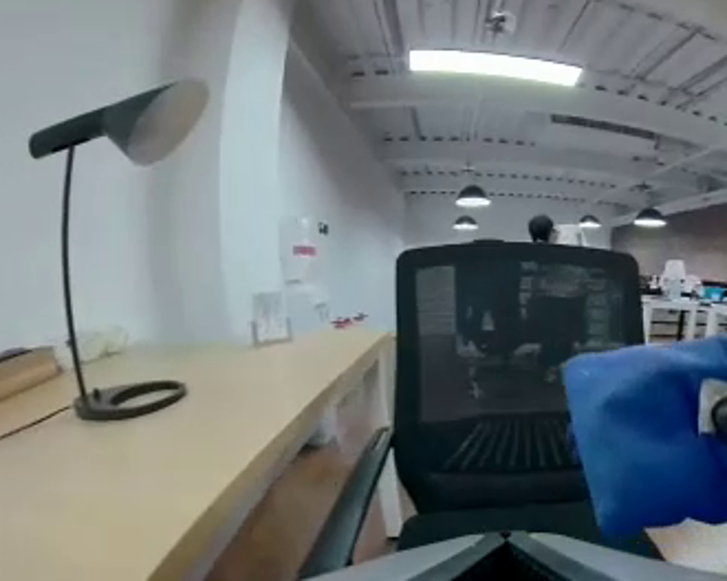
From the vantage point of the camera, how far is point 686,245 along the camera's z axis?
12.789 ft

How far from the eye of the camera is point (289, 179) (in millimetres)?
2724

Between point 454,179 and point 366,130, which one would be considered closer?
point 366,130

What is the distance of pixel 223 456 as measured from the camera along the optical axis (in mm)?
336

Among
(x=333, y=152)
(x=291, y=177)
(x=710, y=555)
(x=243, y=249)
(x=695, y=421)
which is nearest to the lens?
(x=695, y=421)

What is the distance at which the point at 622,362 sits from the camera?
0.459 ft

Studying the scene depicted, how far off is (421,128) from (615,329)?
473.4 centimetres

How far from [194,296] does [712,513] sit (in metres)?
1.728

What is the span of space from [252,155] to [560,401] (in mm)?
1766

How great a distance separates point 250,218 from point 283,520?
1.362m

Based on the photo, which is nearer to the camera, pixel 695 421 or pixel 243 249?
pixel 695 421

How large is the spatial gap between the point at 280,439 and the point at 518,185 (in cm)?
563.6

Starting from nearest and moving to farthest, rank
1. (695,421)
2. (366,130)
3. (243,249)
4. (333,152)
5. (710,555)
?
(695,421) → (710,555) → (243,249) → (333,152) → (366,130)

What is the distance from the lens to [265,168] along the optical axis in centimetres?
186.9

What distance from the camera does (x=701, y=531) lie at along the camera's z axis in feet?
1.833

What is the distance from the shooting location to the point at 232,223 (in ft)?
5.304

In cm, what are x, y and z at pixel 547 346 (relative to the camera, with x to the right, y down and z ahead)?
(32.6, 9.2, 53.3)

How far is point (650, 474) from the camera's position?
0.097 meters

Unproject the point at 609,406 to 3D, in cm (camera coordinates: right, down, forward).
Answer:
(12.1, 5.5, 12.8)

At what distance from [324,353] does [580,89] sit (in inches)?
151.22

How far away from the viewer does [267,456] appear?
0.356m

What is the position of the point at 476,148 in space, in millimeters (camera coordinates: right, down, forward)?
(1500, -2137, 4712)
